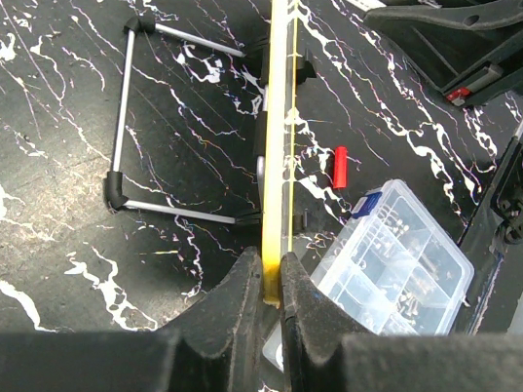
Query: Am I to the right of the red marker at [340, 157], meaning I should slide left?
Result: Nope
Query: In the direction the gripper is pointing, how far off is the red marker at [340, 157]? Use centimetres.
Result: 21.5
